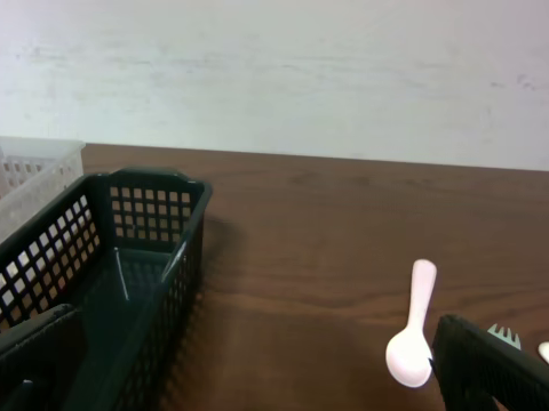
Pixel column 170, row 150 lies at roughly 0.613 meters from the camera.
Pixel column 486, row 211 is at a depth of 0.487 meters.
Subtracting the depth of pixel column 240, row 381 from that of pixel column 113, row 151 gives 0.334 meters.
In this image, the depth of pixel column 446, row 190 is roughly 0.533 meters.
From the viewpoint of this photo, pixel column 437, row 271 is 0.381 meters away.
